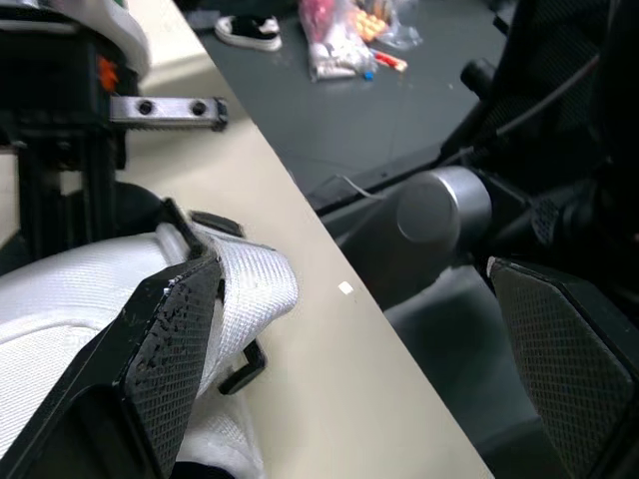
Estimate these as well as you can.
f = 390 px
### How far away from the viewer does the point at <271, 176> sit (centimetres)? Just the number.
22.7

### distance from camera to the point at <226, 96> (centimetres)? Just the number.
26.6

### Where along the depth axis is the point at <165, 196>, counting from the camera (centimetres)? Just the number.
21.4

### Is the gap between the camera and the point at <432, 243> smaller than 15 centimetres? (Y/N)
N

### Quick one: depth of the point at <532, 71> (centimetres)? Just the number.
46.9

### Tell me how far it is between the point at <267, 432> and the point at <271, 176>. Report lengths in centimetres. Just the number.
13.5

